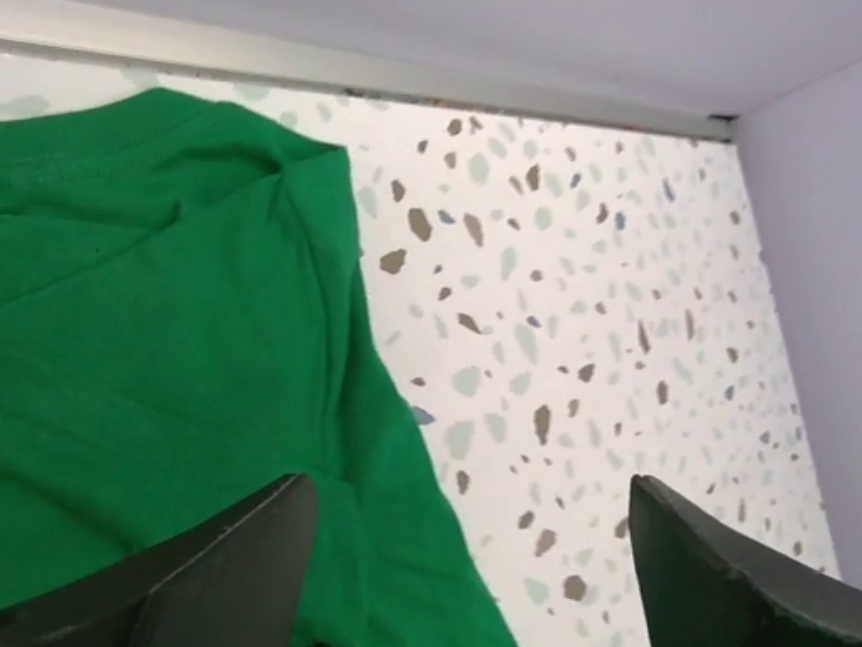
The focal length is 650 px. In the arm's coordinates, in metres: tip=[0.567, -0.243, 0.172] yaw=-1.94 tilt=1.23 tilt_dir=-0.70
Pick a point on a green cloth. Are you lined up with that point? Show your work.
Green cloth: at (167, 340)
Going straight down, the gripper lands at: (222, 512)
Offset right in the picture ≈ -0.029 m
Offset up in the picture ≈ 0.065 m
Picture right, in the arm's axes = (cos(yaw), sin(yaw)) = (cos(-1.94), sin(-1.94)) = (-0.361, -0.933)
Picture up, in the arm's axes = (-sin(yaw), cos(yaw)) = (0.933, -0.361)
Move = offset right * picture right + offset up * picture up = -0.029 * (-0.361, -0.933) + 0.065 * (0.933, -0.361) = (0.071, 0.004) m
Target = tip + move = (0.567, -0.243) + (0.071, 0.004) = (0.638, -0.239) m
Distance to move = sqrt(0.071^2 + 0.004^2) = 0.071 m
Lined up (within 0.02 m)? 0.071 >= 0.02, so no
